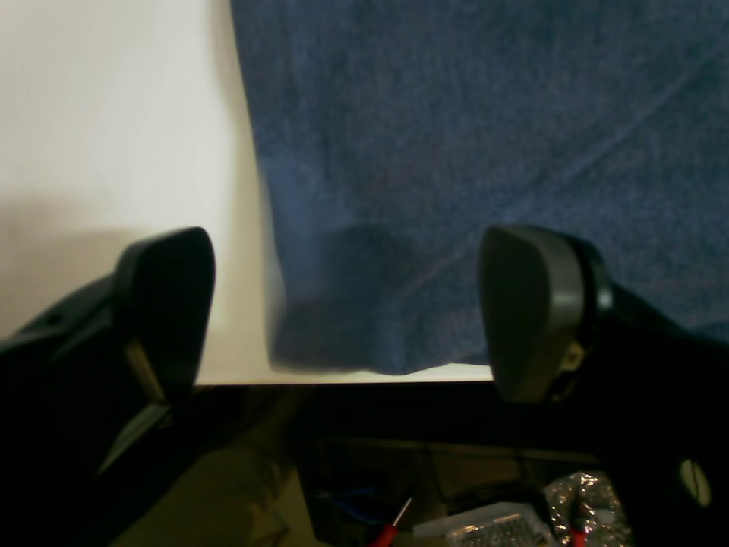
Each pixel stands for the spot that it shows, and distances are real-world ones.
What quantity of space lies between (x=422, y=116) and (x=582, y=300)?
11.0 cm

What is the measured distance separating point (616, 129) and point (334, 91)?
0.10 metres

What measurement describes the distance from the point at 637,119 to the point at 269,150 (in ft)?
0.47

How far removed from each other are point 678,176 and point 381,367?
0.463 ft

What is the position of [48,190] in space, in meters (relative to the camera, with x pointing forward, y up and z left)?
(0.222, 0.046, 0.173)

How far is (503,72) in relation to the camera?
0.14 metres

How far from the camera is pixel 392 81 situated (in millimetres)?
157

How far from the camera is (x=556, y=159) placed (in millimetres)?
149

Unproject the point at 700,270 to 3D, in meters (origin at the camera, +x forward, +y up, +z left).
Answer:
(0.139, 0.001, -0.113)

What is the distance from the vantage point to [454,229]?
16.9 cm

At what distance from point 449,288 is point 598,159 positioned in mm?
72

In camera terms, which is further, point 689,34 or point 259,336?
point 259,336

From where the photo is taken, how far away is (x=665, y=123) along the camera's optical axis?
134 mm

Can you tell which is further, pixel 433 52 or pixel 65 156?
pixel 65 156

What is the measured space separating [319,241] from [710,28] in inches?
6.10

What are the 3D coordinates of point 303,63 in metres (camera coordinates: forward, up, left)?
(0.167, 0.085, 0.025)

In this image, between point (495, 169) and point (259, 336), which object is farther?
point (259, 336)

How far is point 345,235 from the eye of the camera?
0.626ft

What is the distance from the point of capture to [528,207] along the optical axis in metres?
0.16

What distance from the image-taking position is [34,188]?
223 millimetres

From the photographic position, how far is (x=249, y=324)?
233 mm
